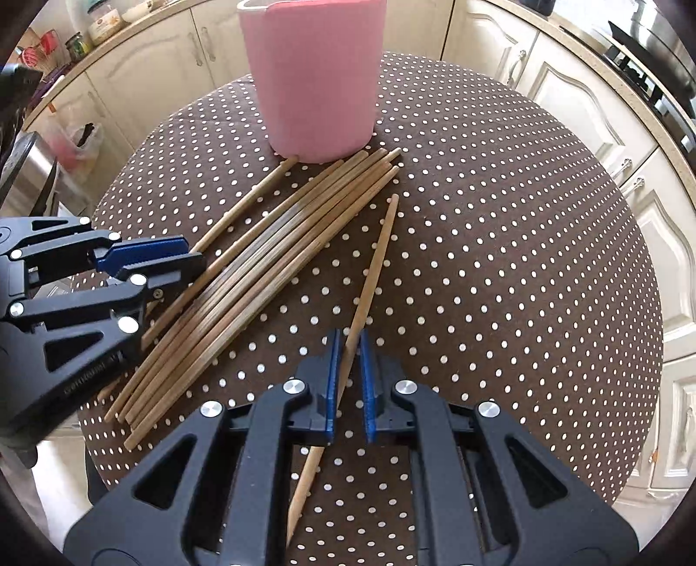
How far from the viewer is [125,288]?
8.1cm

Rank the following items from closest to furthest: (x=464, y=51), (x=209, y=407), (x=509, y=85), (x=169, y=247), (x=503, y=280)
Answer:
(x=209, y=407) < (x=169, y=247) < (x=503, y=280) < (x=509, y=85) < (x=464, y=51)

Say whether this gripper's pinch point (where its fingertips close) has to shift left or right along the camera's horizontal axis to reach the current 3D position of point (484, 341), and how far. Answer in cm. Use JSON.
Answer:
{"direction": "right", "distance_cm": 7.5}

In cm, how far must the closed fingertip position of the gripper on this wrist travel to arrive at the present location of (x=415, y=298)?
4.2

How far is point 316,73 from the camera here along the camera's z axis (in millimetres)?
107

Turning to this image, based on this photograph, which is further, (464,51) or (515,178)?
(464,51)

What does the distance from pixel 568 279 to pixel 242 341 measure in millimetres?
219

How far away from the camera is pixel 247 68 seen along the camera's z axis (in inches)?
26.50

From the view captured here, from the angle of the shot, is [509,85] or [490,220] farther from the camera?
[509,85]

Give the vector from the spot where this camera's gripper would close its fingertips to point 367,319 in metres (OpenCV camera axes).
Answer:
(0.008, -0.010, 0.009)

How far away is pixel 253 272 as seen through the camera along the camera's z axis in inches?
5.39

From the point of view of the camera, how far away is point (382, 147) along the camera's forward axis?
0.18 m

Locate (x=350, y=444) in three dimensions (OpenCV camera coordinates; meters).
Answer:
(0.000, 0.089, 0.114)

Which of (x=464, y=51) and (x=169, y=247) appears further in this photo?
(x=464, y=51)

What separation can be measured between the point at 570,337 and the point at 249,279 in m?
0.21

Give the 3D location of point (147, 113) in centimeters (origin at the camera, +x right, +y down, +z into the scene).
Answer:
(-74.3, -56.3, 64.6)

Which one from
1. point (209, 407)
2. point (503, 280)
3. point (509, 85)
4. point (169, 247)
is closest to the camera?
point (209, 407)

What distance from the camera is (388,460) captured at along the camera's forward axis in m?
0.11

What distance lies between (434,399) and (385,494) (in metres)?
0.09

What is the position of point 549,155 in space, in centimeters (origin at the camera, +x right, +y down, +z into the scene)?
(19.6, -11.0, 19.2)

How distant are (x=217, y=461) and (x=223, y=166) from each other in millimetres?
189

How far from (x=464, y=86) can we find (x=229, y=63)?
81.8 cm

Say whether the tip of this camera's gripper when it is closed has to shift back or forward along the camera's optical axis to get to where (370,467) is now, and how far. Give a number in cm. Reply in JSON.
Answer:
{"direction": "back", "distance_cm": 2.0}

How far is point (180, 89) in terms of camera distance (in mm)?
634

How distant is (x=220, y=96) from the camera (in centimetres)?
21.4

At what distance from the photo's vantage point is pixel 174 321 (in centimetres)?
13.1

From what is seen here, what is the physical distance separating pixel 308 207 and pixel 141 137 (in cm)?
108.8
